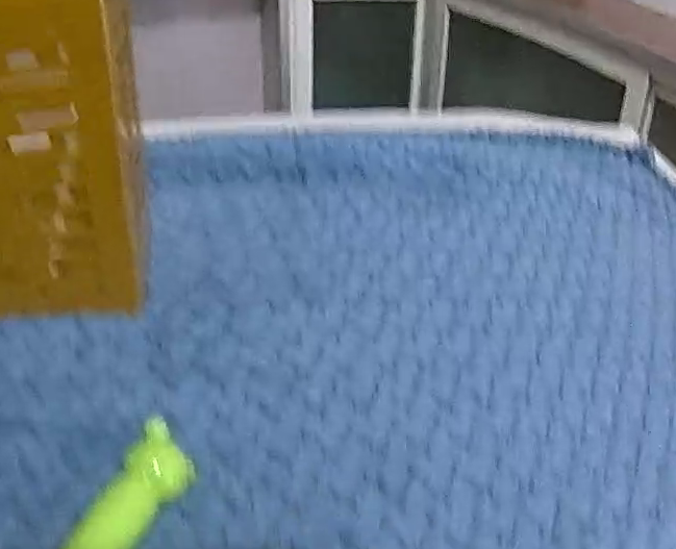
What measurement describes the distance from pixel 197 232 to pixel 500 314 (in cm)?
14.0

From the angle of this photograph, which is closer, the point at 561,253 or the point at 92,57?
the point at 92,57

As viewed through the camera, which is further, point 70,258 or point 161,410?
point 70,258

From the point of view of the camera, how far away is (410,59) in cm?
131.6

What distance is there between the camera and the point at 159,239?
0.940ft

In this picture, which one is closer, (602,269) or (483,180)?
(602,269)

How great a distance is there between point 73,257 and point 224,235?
0.275ft

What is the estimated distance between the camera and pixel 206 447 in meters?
0.192

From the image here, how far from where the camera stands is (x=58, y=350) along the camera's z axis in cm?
22.1

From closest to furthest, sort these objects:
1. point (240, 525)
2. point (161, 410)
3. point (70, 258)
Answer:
point (240, 525) → point (161, 410) → point (70, 258)

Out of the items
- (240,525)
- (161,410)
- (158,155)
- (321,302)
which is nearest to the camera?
(240,525)

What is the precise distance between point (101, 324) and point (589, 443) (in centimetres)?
18.8

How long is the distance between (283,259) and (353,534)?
13.7 centimetres

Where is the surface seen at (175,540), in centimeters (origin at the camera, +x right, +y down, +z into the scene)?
(-4.4, 7.4, 16.3)

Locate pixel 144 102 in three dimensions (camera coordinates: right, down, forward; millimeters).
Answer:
(-342, -331, 1137)

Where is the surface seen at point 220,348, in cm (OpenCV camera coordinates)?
(-4.3, 2.7, 23.0)

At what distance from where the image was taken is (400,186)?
34.9 centimetres

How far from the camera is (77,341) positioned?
0.226 m

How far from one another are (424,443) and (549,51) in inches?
38.97

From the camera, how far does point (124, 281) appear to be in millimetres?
234

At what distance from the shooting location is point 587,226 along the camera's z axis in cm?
34.4

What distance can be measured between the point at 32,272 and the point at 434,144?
25.0 cm

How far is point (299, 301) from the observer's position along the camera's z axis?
0.846 feet
